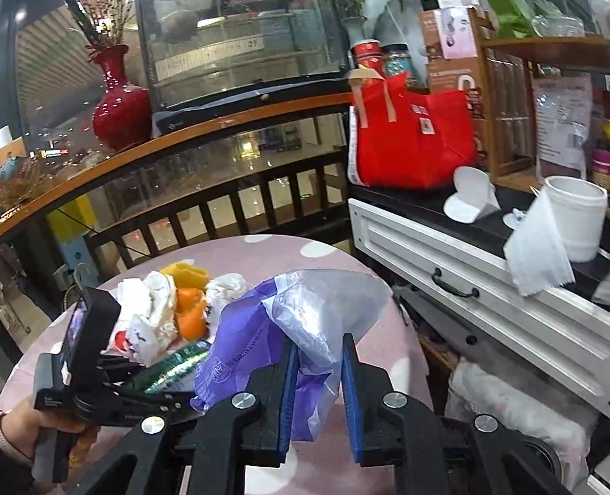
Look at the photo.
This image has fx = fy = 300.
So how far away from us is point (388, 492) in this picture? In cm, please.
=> Roughly 16.6 centimeters
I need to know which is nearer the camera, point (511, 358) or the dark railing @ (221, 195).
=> Point (511, 358)
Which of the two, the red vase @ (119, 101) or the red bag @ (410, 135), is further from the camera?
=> The red vase
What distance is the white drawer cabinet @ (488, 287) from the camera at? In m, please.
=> Roughly 0.415 meters
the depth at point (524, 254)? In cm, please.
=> Roughly 32.5 centimeters
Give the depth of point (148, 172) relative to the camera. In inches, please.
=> Roughly 46.6 inches
